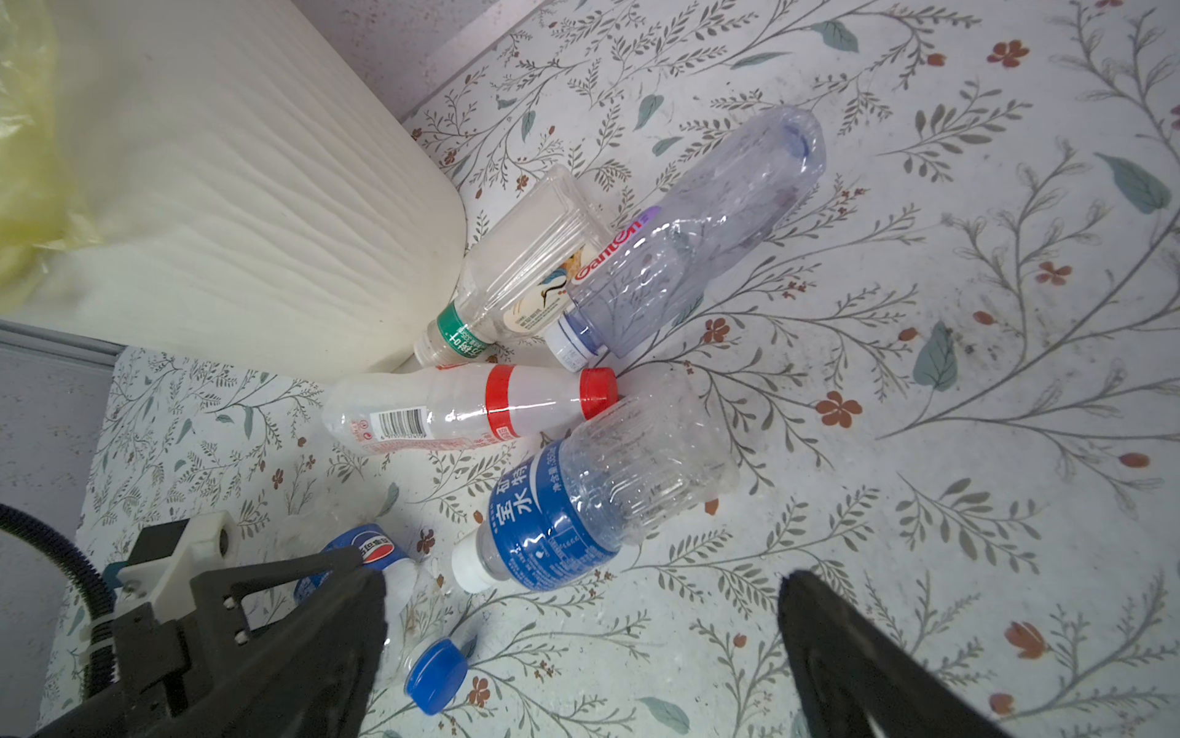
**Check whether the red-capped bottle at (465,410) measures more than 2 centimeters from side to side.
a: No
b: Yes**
b

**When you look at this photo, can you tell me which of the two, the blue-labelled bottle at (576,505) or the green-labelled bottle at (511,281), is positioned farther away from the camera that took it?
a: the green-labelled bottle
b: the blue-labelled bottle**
a

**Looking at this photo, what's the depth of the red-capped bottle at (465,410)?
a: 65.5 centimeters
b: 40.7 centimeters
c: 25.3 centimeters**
c

